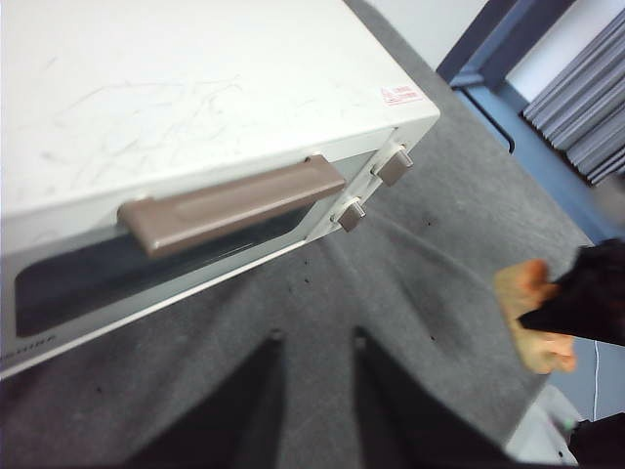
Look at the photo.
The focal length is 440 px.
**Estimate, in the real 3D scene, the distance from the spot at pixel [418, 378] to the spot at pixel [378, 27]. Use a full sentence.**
The distance of the spot at pixel [418, 378] from the spot at pixel [378, 27] is about 775 mm.

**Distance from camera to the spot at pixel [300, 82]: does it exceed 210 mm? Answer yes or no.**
yes

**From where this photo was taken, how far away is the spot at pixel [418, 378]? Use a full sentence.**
Along the camera's viewing axis, the spot at pixel [418, 378] is 468 mm out.

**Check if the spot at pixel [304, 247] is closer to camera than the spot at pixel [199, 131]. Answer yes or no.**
no

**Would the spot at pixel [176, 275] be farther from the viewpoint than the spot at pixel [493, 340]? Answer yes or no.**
no

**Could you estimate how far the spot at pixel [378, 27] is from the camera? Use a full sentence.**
The spot at pixel [378, 27] is at a depth of 961 mm.

